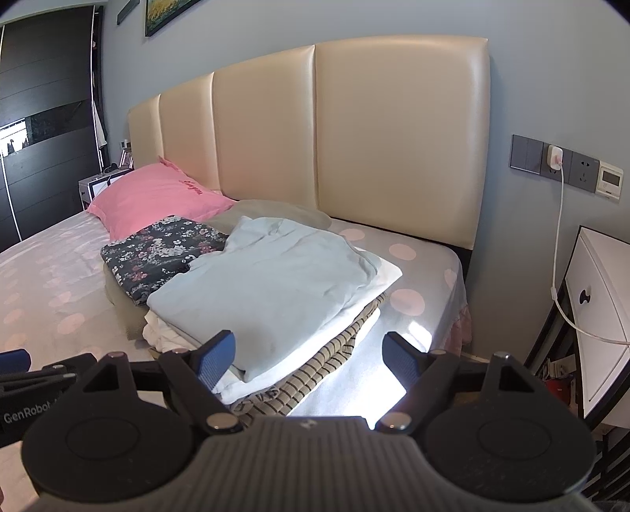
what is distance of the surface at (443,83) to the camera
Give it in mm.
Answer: Approx. 541 millimeters
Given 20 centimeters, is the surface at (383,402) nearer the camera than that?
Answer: Nope
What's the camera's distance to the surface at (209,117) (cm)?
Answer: Approx. 102.9 centimeters
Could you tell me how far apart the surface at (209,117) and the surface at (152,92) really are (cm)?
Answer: Approx. 76.7 centimeters
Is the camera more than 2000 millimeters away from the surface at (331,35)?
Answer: Nope
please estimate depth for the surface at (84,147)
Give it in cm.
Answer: Approx. 183.6 centimeters
